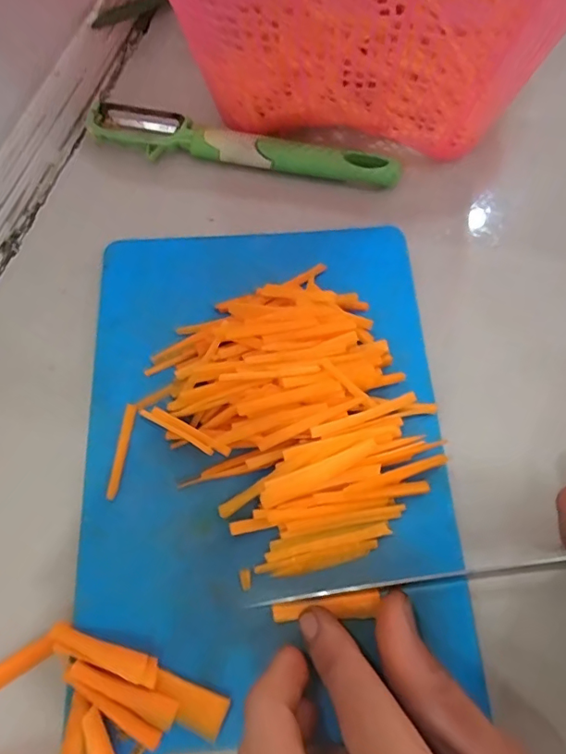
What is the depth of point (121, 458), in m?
0.213
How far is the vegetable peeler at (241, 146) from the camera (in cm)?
27.9
